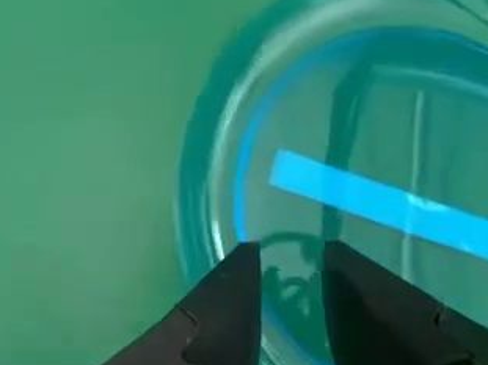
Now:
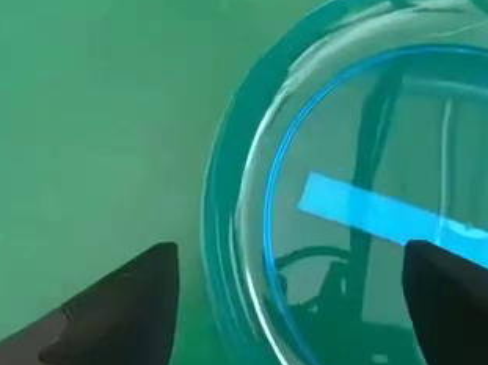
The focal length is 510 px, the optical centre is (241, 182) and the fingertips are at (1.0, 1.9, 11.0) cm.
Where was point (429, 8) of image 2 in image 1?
out of view
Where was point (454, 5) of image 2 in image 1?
out of view
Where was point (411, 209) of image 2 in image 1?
[380, 186]
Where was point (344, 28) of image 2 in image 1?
[314, 15]
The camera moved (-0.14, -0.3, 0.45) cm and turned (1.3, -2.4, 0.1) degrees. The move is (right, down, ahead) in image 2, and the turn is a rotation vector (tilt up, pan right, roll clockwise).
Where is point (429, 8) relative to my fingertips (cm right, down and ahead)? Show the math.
Match in image 1: out of view, so can't triangulate
Depth ≈ 16.1 cm
Right of the camera = (x - centre x) · depth / focal length = (429 - 241) · 16.1 / 510 = 5.9 cm
Down from the camera = (y - centre y) · depth / focal length = (8 - 182) · 16.1 / 510 = -5.5 cm
From the fingertips = (right, down, depth) - fingertips = (5.9, -5.5, 16.1) - (1.0, 1.9, 11.0) = (4.9, -7.4, 5.1) cm
Between the fingers? no
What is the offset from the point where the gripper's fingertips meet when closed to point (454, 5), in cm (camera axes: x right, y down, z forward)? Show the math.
Match in image 1: out of view, so can't triangulate
Depth ≈ 16.1 cm
Right of the camera = (x - centre x) · depth / focal length = (454 - 241) · 16.1 / 510 = 6.7 cm
Down from the camera = (y - centre y) · depth / focal length = (5 - 182) · 16.1 / 510 = -5.6 cm
From the fingertips = (right, down, depth) - fingertips = (6.7, -5.6, 16.1) - (1.0, 1.9, 11.0) = (5.7, -7.5, 5.1) cm
Between the fingers? no
